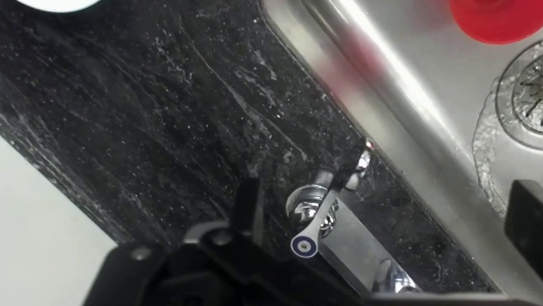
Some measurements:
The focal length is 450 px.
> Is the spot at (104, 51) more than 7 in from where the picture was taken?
yep
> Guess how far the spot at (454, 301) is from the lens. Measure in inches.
3.7 in from the camera.
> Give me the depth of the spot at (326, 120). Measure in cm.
The spot at (326, 120) sits about 32.5 cm away.
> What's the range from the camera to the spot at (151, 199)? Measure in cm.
31.2 cm or so.
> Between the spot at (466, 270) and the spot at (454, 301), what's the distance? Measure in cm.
It comes to 28.7 cm.
